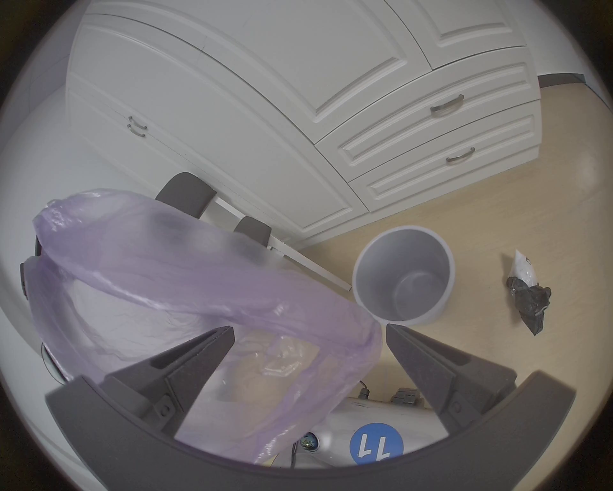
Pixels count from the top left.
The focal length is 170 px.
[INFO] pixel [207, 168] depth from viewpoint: 57.1 cm
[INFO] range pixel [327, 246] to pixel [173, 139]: 86.1 cm
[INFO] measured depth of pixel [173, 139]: 45.4 cm
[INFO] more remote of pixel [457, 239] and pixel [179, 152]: Pixel [179, 152]
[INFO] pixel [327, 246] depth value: 88.5 cm
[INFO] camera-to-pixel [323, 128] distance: 41.8 cm
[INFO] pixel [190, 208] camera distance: 58.7 cm
